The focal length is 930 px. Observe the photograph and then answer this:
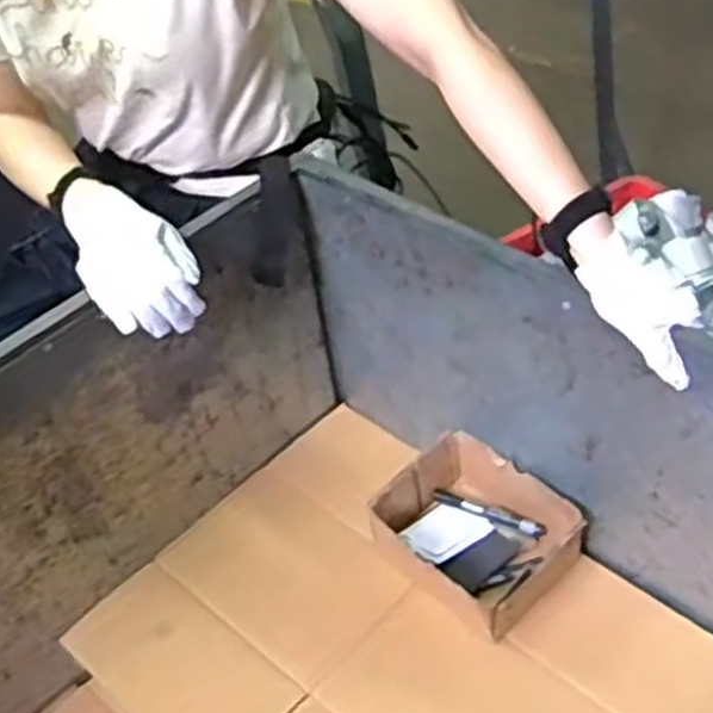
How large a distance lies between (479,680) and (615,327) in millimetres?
405

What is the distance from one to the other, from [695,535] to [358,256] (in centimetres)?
46.2

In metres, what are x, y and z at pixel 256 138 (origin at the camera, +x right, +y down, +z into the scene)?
(-0.105, -0.230, 1.036)

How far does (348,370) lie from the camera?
3.936 ft

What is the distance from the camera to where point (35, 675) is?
1.044 meters

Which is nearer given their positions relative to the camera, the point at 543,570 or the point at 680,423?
the point at 680,423

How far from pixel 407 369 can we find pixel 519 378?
170 millimetres

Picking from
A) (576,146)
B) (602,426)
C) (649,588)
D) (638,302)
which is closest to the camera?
(638,302)

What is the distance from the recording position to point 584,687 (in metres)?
0.934

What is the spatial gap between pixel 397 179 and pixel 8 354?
2.143ft

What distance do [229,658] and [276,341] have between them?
0.366m

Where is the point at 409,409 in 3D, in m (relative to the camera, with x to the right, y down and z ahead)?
(0.065, 0.065, 1.127)

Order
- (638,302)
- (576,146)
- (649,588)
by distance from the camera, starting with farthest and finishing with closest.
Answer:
(576,146)
(649,588)
(638,302)

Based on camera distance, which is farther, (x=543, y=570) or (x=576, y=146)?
(x=576, y=146)

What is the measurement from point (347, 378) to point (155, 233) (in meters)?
0.366

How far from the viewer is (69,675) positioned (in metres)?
1.074

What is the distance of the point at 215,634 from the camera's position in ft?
3.363

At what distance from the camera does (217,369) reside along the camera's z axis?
106.1cm

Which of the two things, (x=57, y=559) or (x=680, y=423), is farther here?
(x=57, y=559)

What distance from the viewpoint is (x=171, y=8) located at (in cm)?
90.0

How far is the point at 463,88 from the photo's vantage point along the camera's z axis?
826mm

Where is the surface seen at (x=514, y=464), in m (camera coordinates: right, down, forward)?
(0.179, 0.122, 1.037)

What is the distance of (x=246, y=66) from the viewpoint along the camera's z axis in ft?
3.167
